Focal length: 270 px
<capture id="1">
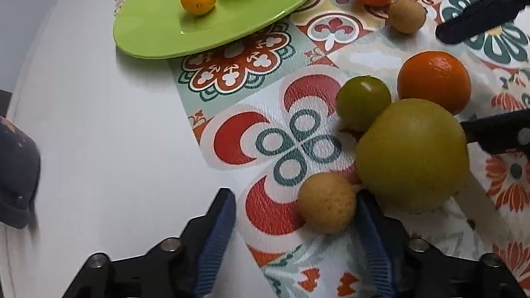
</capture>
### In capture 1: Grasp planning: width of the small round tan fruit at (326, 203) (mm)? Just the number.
26

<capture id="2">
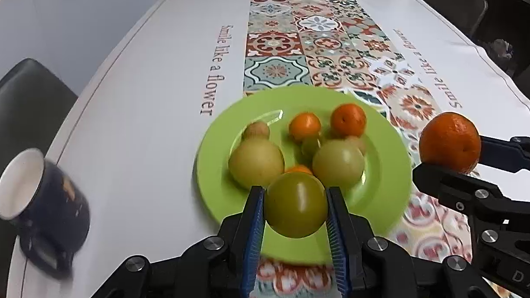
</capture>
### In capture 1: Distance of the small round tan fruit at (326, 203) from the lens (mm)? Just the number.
107

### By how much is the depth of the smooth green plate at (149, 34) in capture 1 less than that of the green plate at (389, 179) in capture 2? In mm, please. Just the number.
59

